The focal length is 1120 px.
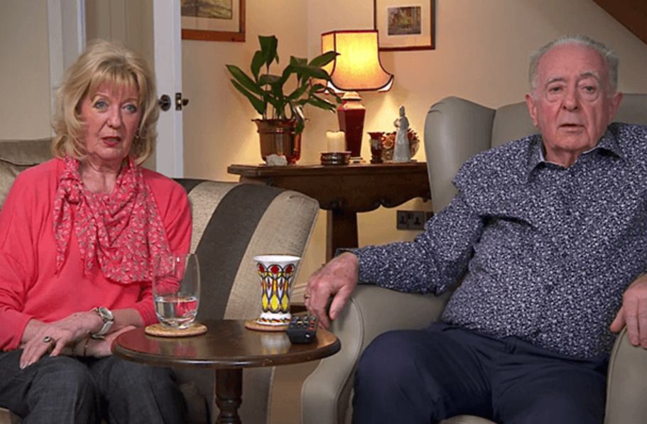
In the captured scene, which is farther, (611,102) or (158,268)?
(611,102)

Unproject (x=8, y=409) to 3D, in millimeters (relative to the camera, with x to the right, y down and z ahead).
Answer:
(-603, 378, 2141)

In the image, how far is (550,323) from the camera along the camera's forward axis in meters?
2.27

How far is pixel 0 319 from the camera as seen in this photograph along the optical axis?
2.18 metres

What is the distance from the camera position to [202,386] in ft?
7.38

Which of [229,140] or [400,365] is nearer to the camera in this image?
[400,365]

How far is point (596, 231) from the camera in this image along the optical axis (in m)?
2.31

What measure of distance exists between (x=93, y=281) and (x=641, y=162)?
1183 millimetres

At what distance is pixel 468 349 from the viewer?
2311mm

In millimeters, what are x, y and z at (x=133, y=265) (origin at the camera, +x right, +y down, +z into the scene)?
(-393, 112, 2312)

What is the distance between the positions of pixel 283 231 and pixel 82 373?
527 millimetres

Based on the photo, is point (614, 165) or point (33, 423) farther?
point (614, 165)

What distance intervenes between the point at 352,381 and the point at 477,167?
2.00ft

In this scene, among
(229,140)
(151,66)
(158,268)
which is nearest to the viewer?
(158,268)

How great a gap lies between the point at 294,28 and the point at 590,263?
3.26m

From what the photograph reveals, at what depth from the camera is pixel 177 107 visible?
3871 millimetres

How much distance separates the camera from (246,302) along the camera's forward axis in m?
2.30

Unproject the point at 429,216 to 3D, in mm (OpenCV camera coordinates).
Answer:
(487, 23, 5148)

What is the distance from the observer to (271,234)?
2.35 metres

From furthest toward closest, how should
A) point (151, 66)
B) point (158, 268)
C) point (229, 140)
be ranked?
point (229, 140)
point (151, 66)
point (158, 268)

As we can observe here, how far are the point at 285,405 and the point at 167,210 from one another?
1.40m

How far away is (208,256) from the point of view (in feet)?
7.91

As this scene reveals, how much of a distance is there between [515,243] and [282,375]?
72.5 inches
